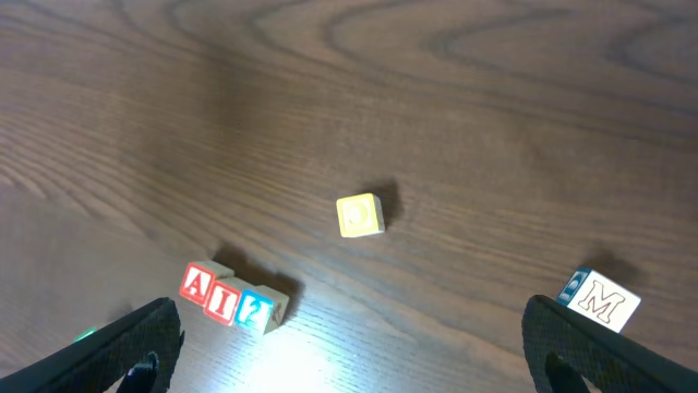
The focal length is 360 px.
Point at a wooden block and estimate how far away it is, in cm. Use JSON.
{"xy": [260, 312], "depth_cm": 28.5}
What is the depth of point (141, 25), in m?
0.412
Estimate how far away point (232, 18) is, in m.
0.374
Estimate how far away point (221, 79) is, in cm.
36.7
